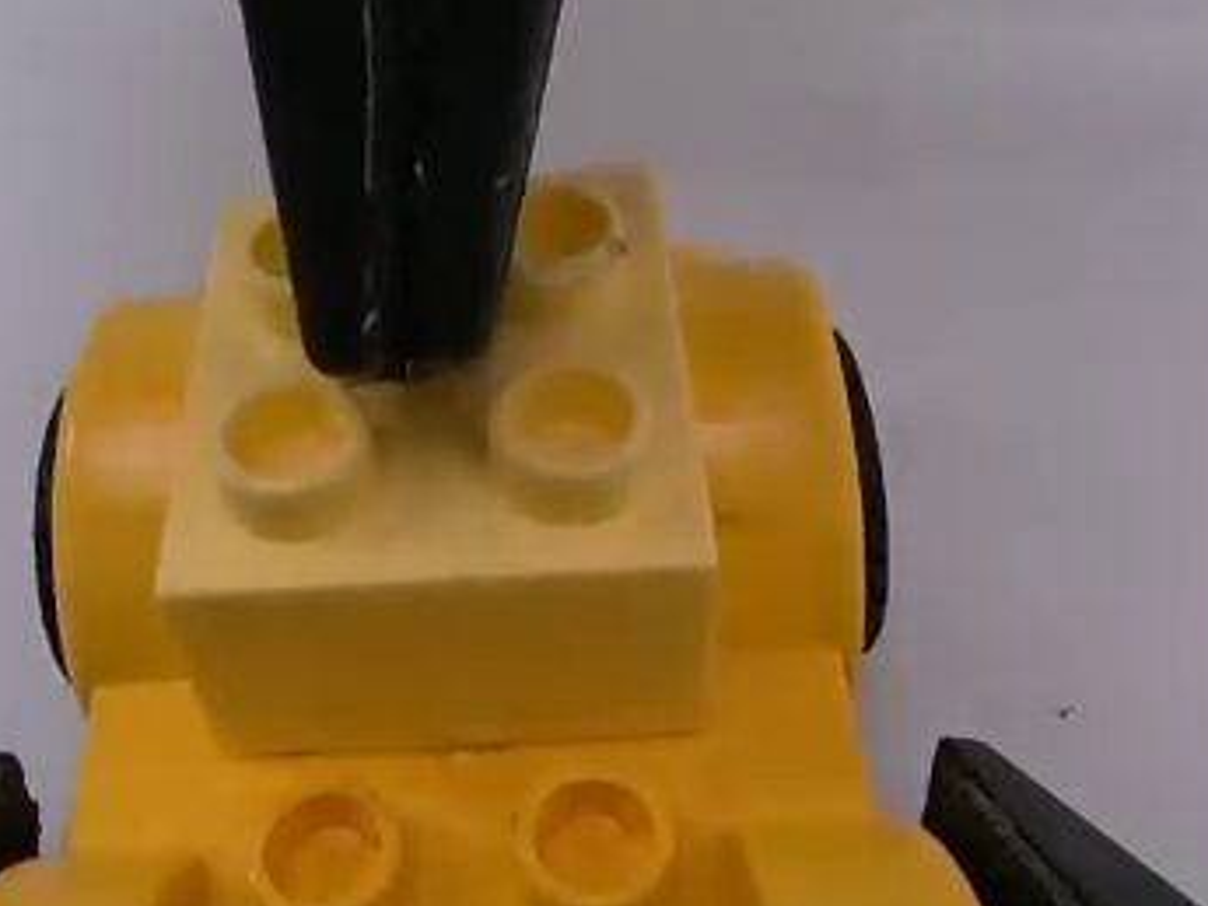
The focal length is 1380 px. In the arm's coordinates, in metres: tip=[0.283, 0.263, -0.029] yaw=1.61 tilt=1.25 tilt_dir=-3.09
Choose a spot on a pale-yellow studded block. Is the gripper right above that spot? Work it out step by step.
Pale-yellow studded block: at (453, 641)
Where the gripper would land: (483, 826)
Error right in the picture ≈ -0.001 m
Error up in the picture ≈ 0.004 m
Picture right, in the arm's axes = (cos(yaw), sin(yaw)) = (cos(1.61), sin(1.61)) = (-0.039, 0.999)
Picture up, in the arm's axes = (-sin(yaw), cos(yaw)) = (-0.999, -0.039)
Move = error right * picture right + error up * picture up = -0.001 * (-0.039, 0.999) + 0.004 * (-0.999, -0.039) = (-0.004, -0.001) m
Goal = tip + move = (0.283, 0.263) + (-0.004, -0.001) = (0.279, 0.262) m
Distance to move = sqrt((-0.004)^2 + (-0.001)^2) = 0.004 m
Lined up (within 0.02 m)? 0.004 < 0.02, so yes
